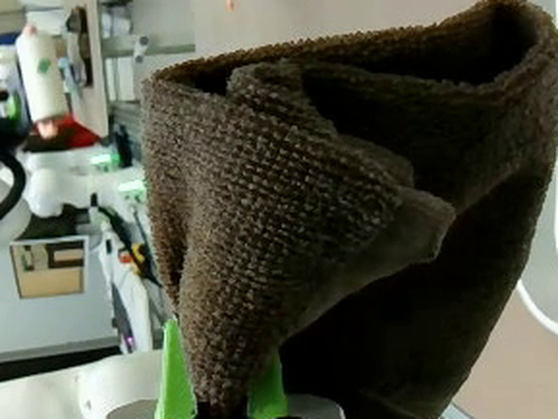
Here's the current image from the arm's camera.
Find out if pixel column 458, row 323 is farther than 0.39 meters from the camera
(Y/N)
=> N
